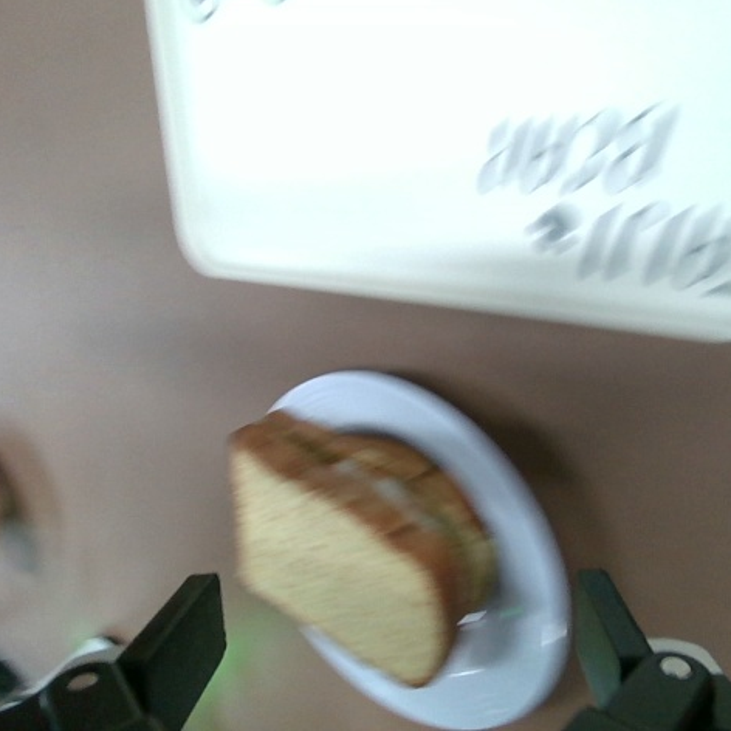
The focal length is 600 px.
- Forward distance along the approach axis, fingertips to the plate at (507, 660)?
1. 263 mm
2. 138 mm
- 2.
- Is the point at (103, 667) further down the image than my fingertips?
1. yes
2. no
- 1.
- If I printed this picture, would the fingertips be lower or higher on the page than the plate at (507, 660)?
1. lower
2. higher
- 2.
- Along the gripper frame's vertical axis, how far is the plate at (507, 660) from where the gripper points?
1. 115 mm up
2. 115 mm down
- 2.
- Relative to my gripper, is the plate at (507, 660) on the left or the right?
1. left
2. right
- 2.
